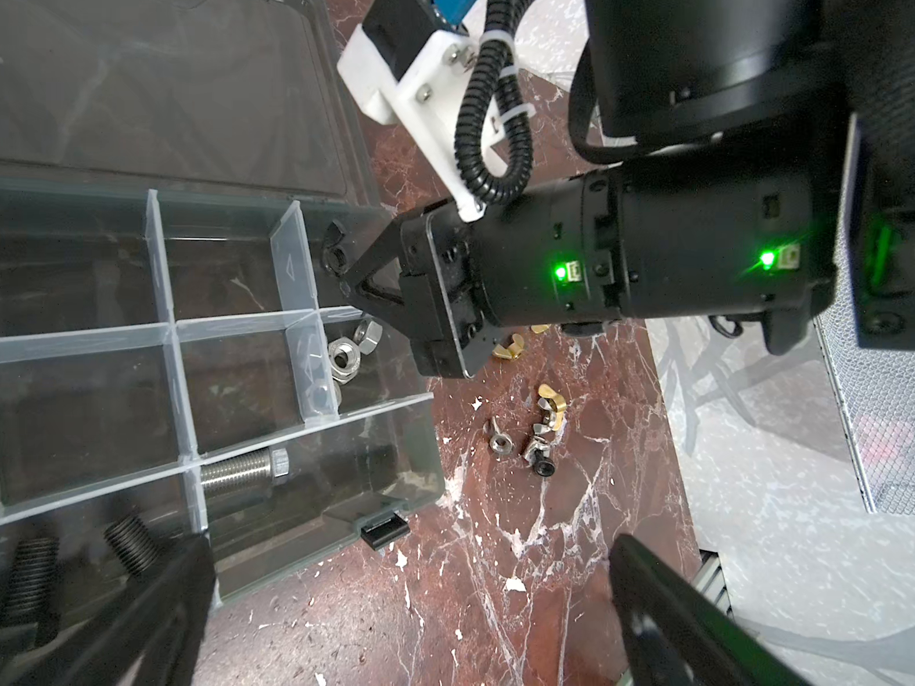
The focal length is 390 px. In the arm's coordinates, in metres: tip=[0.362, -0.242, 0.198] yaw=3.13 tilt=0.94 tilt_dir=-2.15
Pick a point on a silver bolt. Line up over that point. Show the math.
Silver bolt: at (241, 469)
Spot straight below the gripper: (229, 500)
Offset right in the picture: about 0.001 m
Offset up in the picture: about 0.017 m
Picture right, in the arm's axes = (cos(yaw), sin(yaw)) = (cos(3.13), sin(3.13)) = (-1.000, 0.012)
Picture up, in the arm's axes = (-sin(yaw), cos(yaw)) = (-0.012, -1.000)
Move = offset right * picture right + offset up * picture up = 0.001 * (-1.000, 0.012) + 0.017 * (-0.012, -1.000) = (-0.001, -0.017) m
New position = tip + move = (0.362, -0.242) + (-0.001, -0.017) = (0.361, -0.259) m
Distance to move = sqrt((-0.001)^2 + (-0.017)^2) = 0.017 m
Lined up before moving (within 0.02 m)? 0.017 < 0.02, so yes
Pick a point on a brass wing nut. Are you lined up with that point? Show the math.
Brass wing nut: at (552, 402)
Spot straight below the gripper: (229, 500)
Offset right in the picture: about 0.317 m
Offset up in the picture: about 0.076 m
Picture right, in the arm's axes = (cos(yaw), sin(yaw)) = (cos(3.13), sin(3.13)) = (-1.000, 0.012)
Picture up, in the arm's axes = (-sin(yaw), cos(yaw)) = (-0.012, -1.000)
Move = offset right * picture right + offset up * picture up = 0.317 * (-1.000, 0.012) + 0.076 * (-0.012, -1.000) = (-0.318, -0.072) m
New position = tip + move = (0.362, -0.242) + (-0.318, -0.072) = (0.044, -0.314) m
Distance to move = sqrt((-0.318)^2 + (-0.072)^2) = 0.326 m
Lined up (within 0.02 m)? 0.326 >= 0.02, so no
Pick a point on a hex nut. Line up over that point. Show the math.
Hex nut: at (498, 441)
Spot straight below the gripper: (229, 500)
Offset right in the picture: about 0.236 m
Offset up in the picture: about 0.036 m
Picture right, in the arm's axes = (cos(yaw), sin(yaw)) = (cos(3.13), sin(3.13)) = (-1.000, 0.012)
Picture up, in the arm's axes = (-sin(yaw), cos(yaw)) = (-0.012, -1.000)
Move = offset right * picture right + offset up * picture up = 0.236 * (-1.000, 0.012) + 0.036 * (-0.012, -1.000) = (-0.236, -0.033) m
New position = tip + move = (0.362, -0.242) + (-0.236, -0.033) = (0.126, -0.275) m
Distance to move = sqrt((-0.236)^2 + (-0.033)^2) = 0.238 m
Lined up before moving (within 0.02 m)? 0.238 >= 0.02, so no
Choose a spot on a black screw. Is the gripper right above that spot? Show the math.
Black screw: at (541, 466)
Spot straight below the gripper: (229, 500)
Offset right in the picture: about 0.298 m
Offset up in the picture: about 0.013 m
Picture right, in the arm's axes = (cos(yaw), sin(yaw)) = (cos(3.13), sin(3.13)) = (-1.000, 0.012)
Picture up, in the arm's axes = (-sin(yaw), cos(yaw)) = (-0.012, -1.000)
Move = offset right * picture right + offset up * picture up = 0.298 * (-1.000, 0.012) + 0.013 * (-0.012, -1.000) = (-0.298, -0.009) m
New position = tip + move = (0.362, -0.242) + (-0.298, -0.009) = (0.064, -0.251) m
Distance to move = sqrt((-0.298)^2 + (-0.009)^2) = 0.298 m
Lined up (within 0.02 m)? 0.298 >= 0.02, so no
